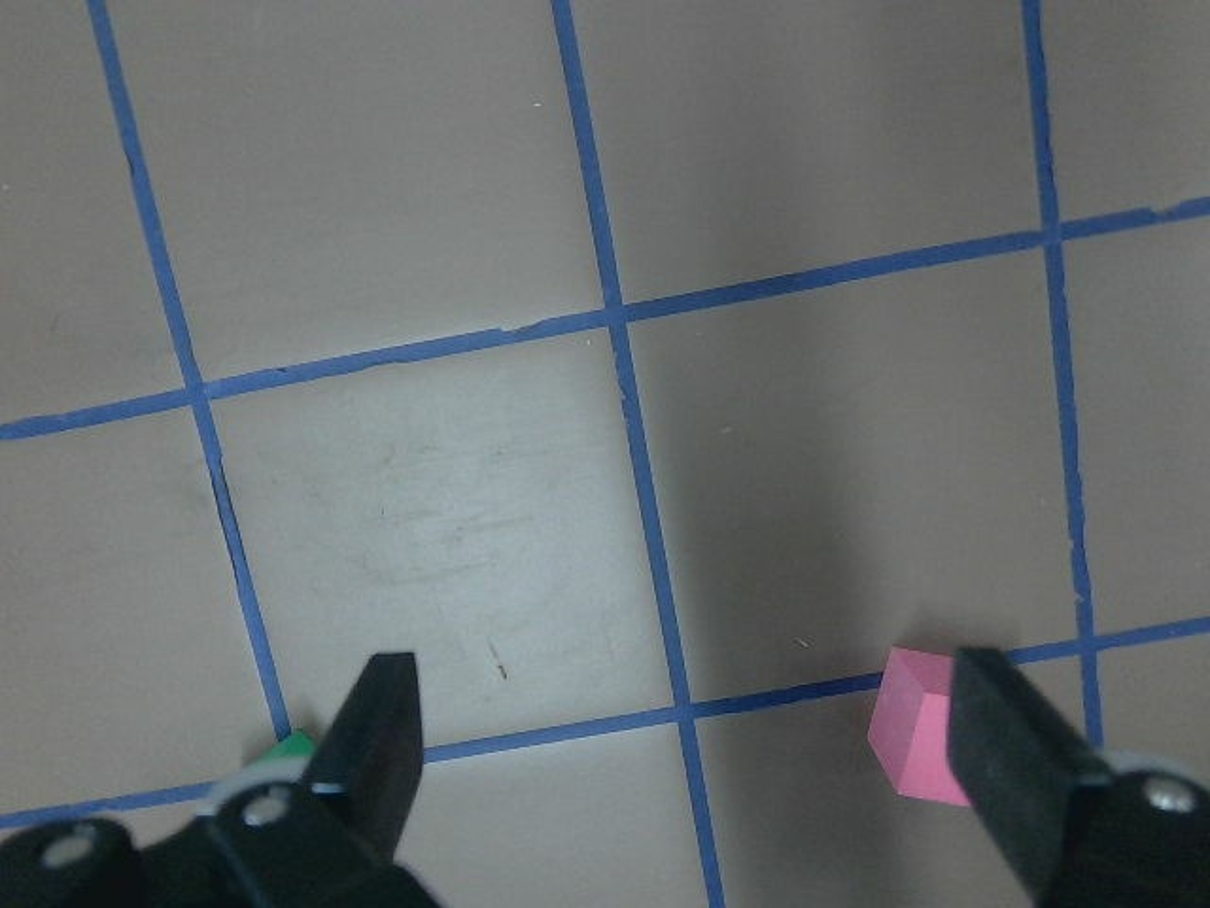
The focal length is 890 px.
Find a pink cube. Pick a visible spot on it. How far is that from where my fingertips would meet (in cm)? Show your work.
Where the fingertips would meet: pixel (683, 666), depth ≈ 15.9 cm
Pink cube: pixel (910, 723), depth ≈ 46.2 cm
Ahead = object depth - fingertip depth = 46.2 - 15.9 = 30.3 cm
Right of the fingertips ≈ 14.0 cm
Down from the fingertips ≈ 10.4 cm
Straight-line distance = sqrt(ahead^2 + right^2 + down^2) = sqrt(30.3^2 + 14.0^2 + 10.4^2) = 35.0 cm
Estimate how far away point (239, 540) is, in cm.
50.4
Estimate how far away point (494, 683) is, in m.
0.520
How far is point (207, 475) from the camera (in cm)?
49.7
